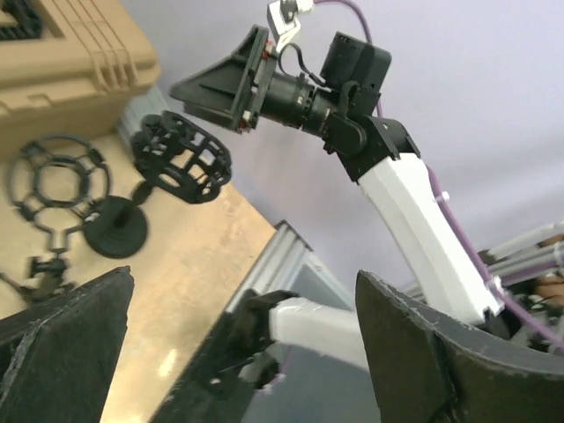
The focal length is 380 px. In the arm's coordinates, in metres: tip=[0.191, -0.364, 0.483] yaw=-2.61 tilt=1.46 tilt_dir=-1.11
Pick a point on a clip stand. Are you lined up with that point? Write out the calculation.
Clip stand: at (166, 138)
Spot straight below the gripper: (46, 408)
Gap right in the picture ≈ 0.002 m
Gap up in the picture ≈ 0.214 m
Picture right, in the arm's axes = (cos(yaw), sin(yaw)) = (cos(-2.61), sin(-2.61)) = (-0.862, -0.507)
Picture up, in the arm's axes = (-sin(yaw), cos(yaw)) = (0.507, -0.862)
Move = gap right · picture right + gap up · picture up = 0.002 · (-0.862, -0.507) + 0.214 · (0.507, -0.862) = (0.107, -0.185) m
New position = tip + move = (0.191, -0.364) + (0.107, -0.185) = (0.298, -0.549) m
Length of the move = √(0.107² + (-0.185)²) = 0.214 m
Lined up (within 0.02 m)? 0.214 ≥ 0.02, so no
